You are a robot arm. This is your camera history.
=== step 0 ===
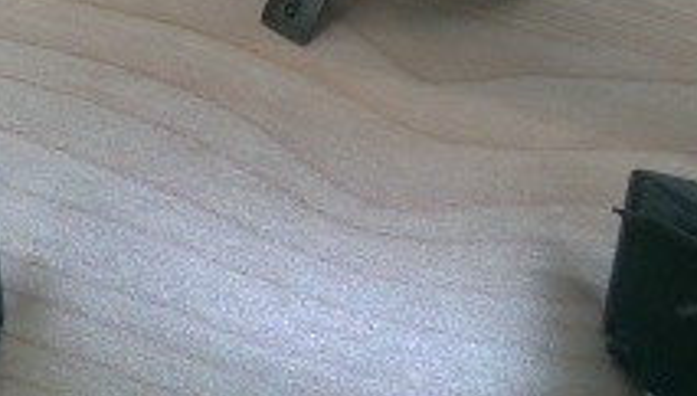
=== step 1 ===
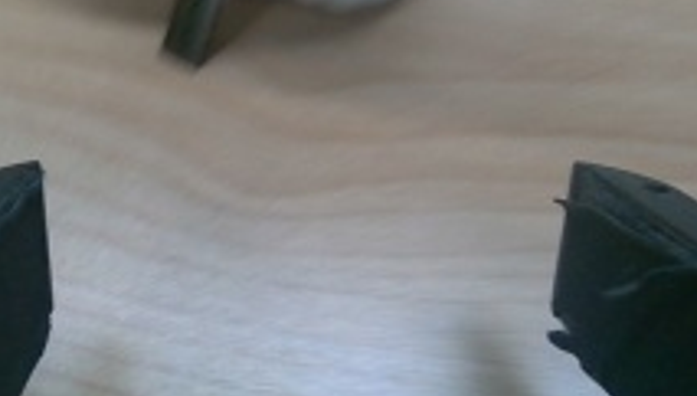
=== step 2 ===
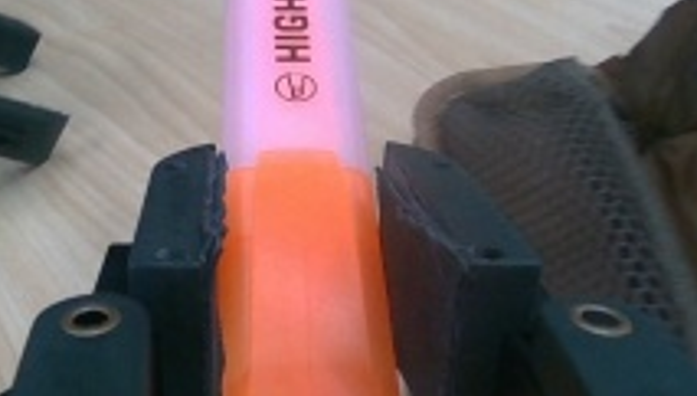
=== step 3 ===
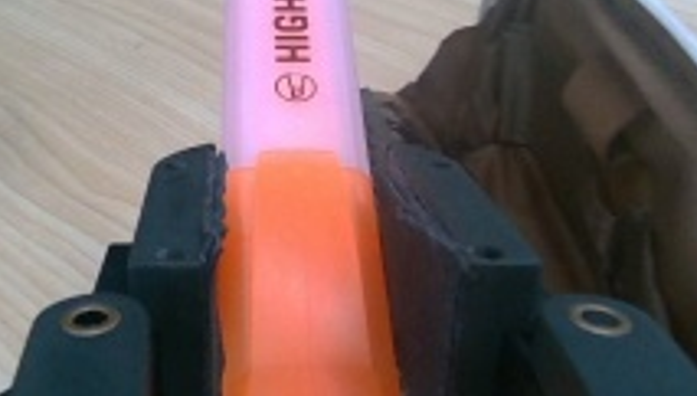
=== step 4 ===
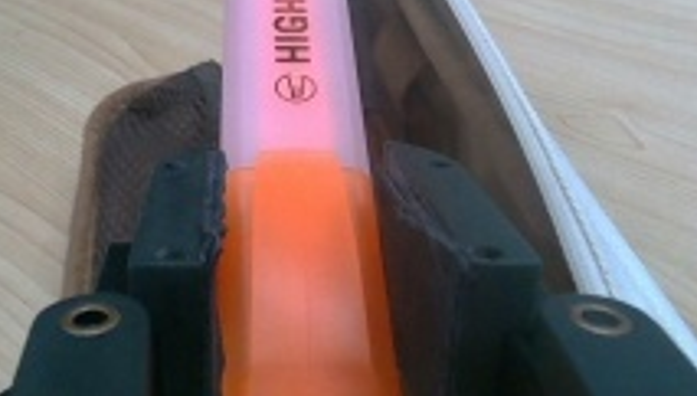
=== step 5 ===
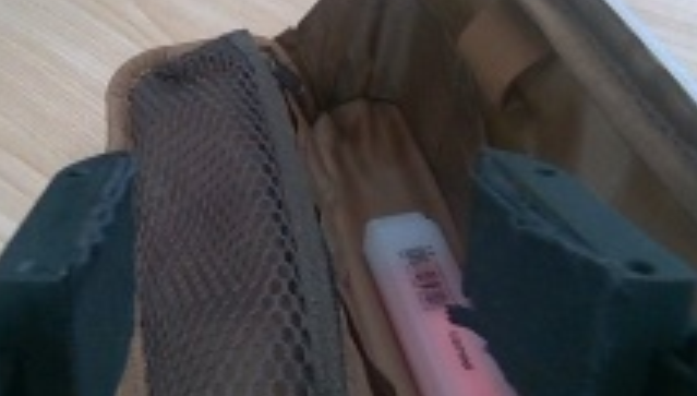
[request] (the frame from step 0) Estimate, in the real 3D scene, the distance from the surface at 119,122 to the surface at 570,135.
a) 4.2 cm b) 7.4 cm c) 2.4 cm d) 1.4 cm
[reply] b
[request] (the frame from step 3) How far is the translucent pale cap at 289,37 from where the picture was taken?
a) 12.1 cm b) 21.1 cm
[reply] a
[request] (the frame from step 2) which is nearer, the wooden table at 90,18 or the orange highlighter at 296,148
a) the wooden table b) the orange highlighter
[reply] b
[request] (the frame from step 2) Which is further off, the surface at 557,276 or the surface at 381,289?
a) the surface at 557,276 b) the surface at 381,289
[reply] a
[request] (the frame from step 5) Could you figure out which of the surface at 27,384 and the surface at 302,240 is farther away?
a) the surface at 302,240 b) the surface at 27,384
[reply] a
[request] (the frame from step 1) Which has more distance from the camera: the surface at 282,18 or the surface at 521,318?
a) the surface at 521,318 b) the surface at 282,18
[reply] b
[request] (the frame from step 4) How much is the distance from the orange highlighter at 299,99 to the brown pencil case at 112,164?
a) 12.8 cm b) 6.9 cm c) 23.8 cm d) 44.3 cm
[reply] a
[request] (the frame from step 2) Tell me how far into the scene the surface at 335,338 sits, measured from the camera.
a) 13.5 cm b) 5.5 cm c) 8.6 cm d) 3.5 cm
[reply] c
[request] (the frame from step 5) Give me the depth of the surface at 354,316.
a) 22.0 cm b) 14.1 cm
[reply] a
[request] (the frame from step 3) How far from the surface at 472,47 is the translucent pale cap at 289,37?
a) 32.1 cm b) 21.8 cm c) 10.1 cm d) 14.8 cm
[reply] d
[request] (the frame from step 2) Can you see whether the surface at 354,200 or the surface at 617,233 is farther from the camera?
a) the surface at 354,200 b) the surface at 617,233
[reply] b
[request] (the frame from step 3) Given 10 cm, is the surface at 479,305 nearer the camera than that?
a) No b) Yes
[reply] b
